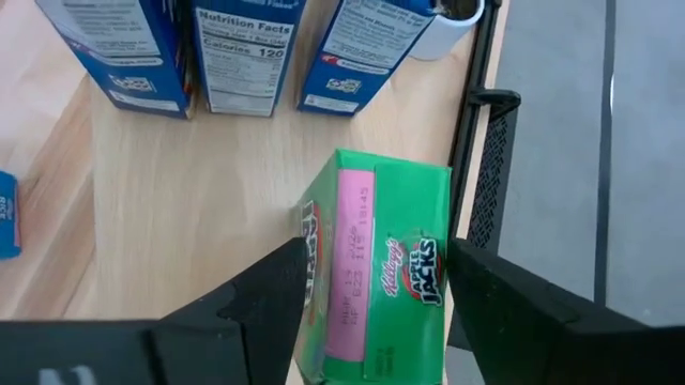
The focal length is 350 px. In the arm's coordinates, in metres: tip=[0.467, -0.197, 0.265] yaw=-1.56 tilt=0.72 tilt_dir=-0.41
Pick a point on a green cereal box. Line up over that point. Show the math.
Green cereal box: at (376, 267)
Spot straight below the gripper: (378, 252)
Error right in the image: about -0.005 m
Error up in the image: about -0.005 m
Image right, in the arm's axes = (cos(yaw), sin(yaw)) = (cos(-1.56), sin(-1.56)) = (0.011, -1.000)
Image up, in the arm's axes = (-sin(yaw), cos(yaw)) = (1.000, 0.011)
Move = error right * image right + error up * image up = -0.005 * (0.011, -1.000) + (-0.005) * (1.000, 0.011) = (-0.005, 0.005) m
Target = tip + move = (0.467, -0.197) + (-0.005, 0.005) = (0.462, -0.192) m
Distance to move = sqrt((-0.005)^2 + 0.005^2) = 0.007 m
Lined up before moving (within 0.02 m)? 0.007 < 0.02, so yes
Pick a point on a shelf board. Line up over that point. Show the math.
Shelf board: at (161, 214)
Spot straight below the gripper: (378, 252)
Error right in the image: about -0.082 m
Error up in the image: about 0.032 m
Image right, in the arm's axes = (cos(yaw), sin(yaw)) = (cos(-1.56), sin(-1.56)) = (0.011, -1.000)
Image up, in the arm's axes = (-sin(yaw), cos(yaw)) = (1.000, 0.011)
Move = error right * image right + error up * image up = -0.082 * (0.011, -1.000) + 0.032 * (1.000, 0.011) = (0.031, 0.082) m
Target = tip + move = (0.467, -0.197) + (0.031, 0.082) = (0.498, -0.115) m
Distance to move = sqrt(0.031^2 + 0.082^2) = 0.088 m
Lined up before moving (within 0.02 m)? 0.088 >= 0.02, so no
